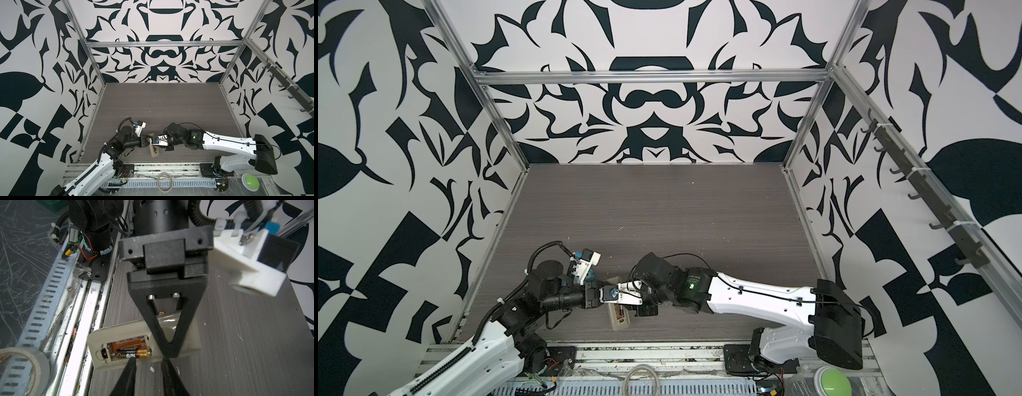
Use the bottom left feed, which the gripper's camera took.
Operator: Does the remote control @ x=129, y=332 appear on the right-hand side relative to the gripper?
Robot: no
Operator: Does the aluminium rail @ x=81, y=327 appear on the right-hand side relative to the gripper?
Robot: no
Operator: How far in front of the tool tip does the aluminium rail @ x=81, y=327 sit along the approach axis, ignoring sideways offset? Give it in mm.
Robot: 120 mm
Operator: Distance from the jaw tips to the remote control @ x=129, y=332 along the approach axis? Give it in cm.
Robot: 3.4 cm
